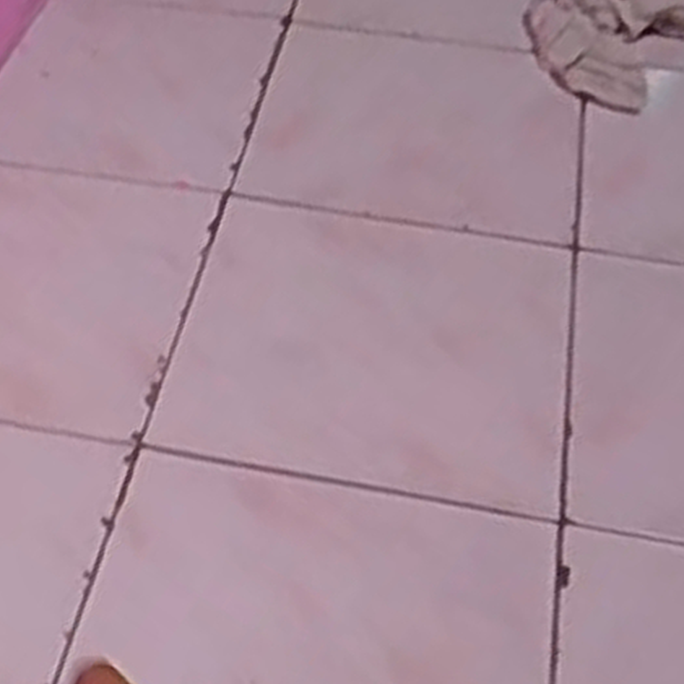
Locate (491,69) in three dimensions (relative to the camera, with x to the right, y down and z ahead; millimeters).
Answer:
(145, -268, 1286)

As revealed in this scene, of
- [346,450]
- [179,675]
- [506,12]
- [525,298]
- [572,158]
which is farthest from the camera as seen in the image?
[506,12]

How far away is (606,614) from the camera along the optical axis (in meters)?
0.835

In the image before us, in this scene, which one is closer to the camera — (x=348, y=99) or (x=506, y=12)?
(x=348, y=99)

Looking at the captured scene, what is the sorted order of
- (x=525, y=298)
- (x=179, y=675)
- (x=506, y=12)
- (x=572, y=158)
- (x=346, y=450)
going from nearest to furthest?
(x=179, y=675) < (x=346, y=450) < (x=525, y=298) < (x=572, y=158) < (x=506, y=12)

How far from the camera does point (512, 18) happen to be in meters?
1.344

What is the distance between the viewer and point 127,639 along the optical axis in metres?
0.788

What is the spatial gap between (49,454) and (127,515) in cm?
7.8

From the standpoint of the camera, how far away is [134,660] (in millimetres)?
785

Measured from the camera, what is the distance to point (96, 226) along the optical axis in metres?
1.049

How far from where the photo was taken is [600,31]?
133.8 centimetres

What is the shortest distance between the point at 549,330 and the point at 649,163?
259 mm

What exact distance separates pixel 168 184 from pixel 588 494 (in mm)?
450

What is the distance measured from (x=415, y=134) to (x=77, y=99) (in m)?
0.322

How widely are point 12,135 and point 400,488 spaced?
0.526m

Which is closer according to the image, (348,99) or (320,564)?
(320,564)

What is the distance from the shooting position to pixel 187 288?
1013 millimetres

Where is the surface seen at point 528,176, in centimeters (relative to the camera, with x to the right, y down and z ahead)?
(16.5, -14.7, 116.3)

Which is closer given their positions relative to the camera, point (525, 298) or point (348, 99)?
point (525, 298)

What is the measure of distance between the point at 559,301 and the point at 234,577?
39.5 cm

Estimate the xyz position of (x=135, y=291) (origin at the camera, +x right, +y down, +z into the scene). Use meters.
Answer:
(-0.168, -0.041, 1.005)

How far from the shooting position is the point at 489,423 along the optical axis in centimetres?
95.1

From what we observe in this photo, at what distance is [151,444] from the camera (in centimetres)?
88.8
